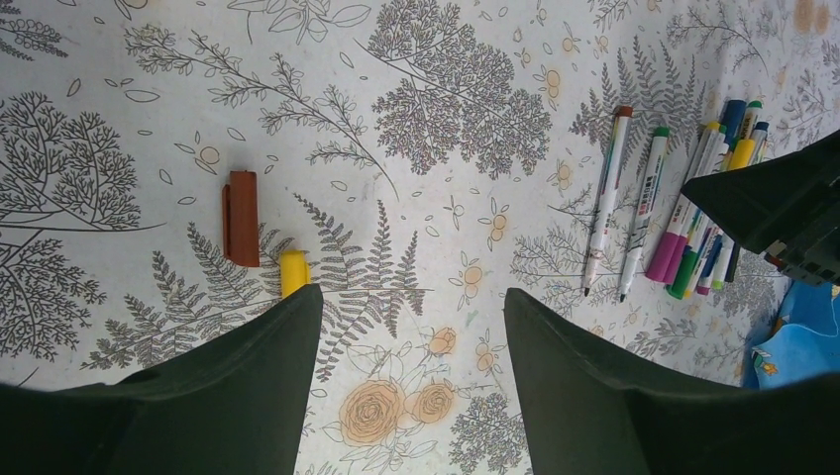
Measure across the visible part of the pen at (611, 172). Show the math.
Actual size ≈ 13.2 cm
Opposite edges: (588, 291), (624, 106)
Size in the image = √((624 − 588)² + (291 − 106)²) = 188 px
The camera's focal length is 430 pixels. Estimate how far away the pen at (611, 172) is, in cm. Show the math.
Distance from the camera = focal length × actual size ÷ size in the image = 430 × 13.2 ÷ 188 = 30.2 cm
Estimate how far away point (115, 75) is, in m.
0.16
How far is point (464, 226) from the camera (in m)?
0.25
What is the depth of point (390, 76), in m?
0.21
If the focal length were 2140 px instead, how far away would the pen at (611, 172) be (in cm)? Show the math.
Distance from the camera = focal length × actual size ÷ size in the image = 2140 × 13.2 ÷ 188 = 150.3 cm
